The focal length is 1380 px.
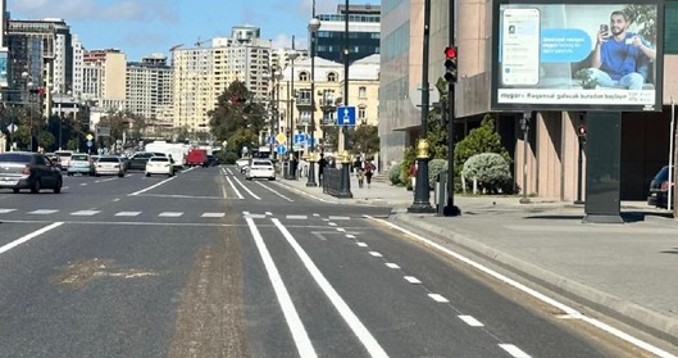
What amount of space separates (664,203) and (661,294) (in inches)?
1054

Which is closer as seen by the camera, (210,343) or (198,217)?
(210,343)

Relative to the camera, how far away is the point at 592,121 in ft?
110

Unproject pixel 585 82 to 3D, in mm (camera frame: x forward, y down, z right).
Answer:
(34070, -2372, 6073)

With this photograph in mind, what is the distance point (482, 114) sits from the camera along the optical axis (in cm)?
6504

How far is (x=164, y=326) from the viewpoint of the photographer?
13.2 m

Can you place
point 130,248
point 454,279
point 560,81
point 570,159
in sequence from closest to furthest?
point 454,279
point 130,248
point 560,81
point 570,159

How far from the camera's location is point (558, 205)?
46982 mm

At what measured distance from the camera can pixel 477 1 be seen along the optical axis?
67535 mm

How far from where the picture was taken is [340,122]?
67731 millimetres

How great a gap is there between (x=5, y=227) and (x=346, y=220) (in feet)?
34.2

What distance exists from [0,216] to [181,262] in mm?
13865

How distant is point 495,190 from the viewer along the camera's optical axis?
2305 inches

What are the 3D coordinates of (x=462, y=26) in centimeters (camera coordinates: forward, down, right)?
(6885, -759, 612)

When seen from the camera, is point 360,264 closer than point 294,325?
No

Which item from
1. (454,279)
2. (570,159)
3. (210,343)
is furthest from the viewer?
(570,159)

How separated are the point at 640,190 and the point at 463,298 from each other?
3990 centimetres

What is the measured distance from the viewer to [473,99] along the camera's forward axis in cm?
6343

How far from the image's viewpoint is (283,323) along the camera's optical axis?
13429 mm

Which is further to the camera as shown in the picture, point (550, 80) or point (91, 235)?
point (550, 80)

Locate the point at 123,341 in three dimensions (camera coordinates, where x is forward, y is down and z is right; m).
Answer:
(12.09, 1.42, -1.88)

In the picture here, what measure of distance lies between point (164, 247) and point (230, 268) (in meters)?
4.49

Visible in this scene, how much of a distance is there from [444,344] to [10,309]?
4.72m
